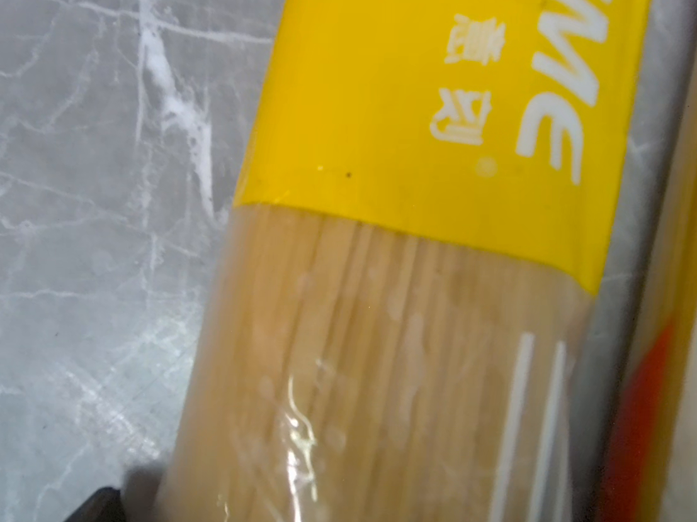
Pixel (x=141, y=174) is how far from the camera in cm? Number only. 10.7
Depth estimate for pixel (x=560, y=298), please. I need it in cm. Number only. 7.4
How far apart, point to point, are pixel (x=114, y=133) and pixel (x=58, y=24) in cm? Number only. 3.3
